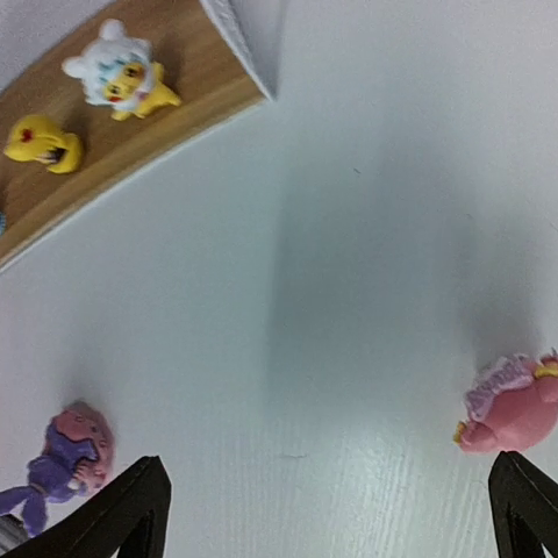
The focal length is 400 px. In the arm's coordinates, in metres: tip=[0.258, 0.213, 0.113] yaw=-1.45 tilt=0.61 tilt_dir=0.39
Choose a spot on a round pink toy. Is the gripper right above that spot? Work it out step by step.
Round pink toy: at (72, 467)
Going straight down, the gripper lands at: (368, 403)
Offset right in the image ≈ -0.187 m
Offset up in the image ≈ -0.052 m
Image right, in the arm's axes = (cos(yaw), sin(yaw)) = (cos(-1.45), sin(-1.45)) = (0.121, -0.993)
Image up, in the arm's axes = (-sin(yaw), cos(yaw)) = (0.993, 0.121)
Move = offset right · image right + offset up · image up = -0.187 · (0.121, -0.993) + (-0.052) · (0.993, 0.121) = (-0.074, 0.179) m
Target = tip + move = (0.258, 0.213) + (-0.074, 0.179) = (0.184, 0.392) m
Distance to move = √((-0.074)² + 0.179²) = 0.194 m
Lined up (within 0.02 m)? 0.194 ≥ 0.02, so no
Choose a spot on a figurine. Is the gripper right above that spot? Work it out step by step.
Figurine: at (121, 78)
Going straight down, the gripper lands at: (368, 403)
Offset right in the image ≈ -0.123 m
Offset up in the image ≈ 0.175 m
Image right, in the arm's axes = (cos(yaw), sin(yaw)) = (cos(-1.45), sin(-1.45)) = (0.121, -0.993)
Image up, in the arm's axes = (-sin(yaw), cos(yaw)) = (0.993, 0.121)
Move = offset right · image right + offset up · image up = -0.123 · (0.121, -0.993) + 0.175 · (0.993, 0.121) = (0.159, 0.143) m
Target = tip + move = (0.258, 0.213) + (0.159, 0.143) = (0.417, 0.356) m
Distance to move = √(0.159² + 0.143²) = 0.214 m
Lined up (within 0.02 m)? 0.214 ≥ 0.02, so no
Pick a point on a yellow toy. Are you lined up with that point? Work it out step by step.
Yellow toy: at (35, 138)
Going straight down, the gripper lands at: (368, 403)
Offset right in the image ≈ -0.196 m
Offset up in the image ≈ 0.157 m
Image right, in the arm's axes = (cos(yaw), sin(yaw)) = (cos(-1.45), sin(-1.45)) = (0.121, -0.993)
Image up, in the arm's axes = (-sin(yaw), cos(yaw)) = (0.993, 0.121)
Move = offset right · image right + offset up · image up = -0.196 · (0.121, -0.993) + 0.157 · (0.993, 0.121) = (0.132, 0.214) m
Target = tip + move = (0.258, 0.213) + (0.132, 0.214) = (0.390, 0.427) m
Distance to move = √(0.132² + 0.214²) = 0.251 m
Lined up (within 0.02 m)? 0.251 ≥ 0.02, so no
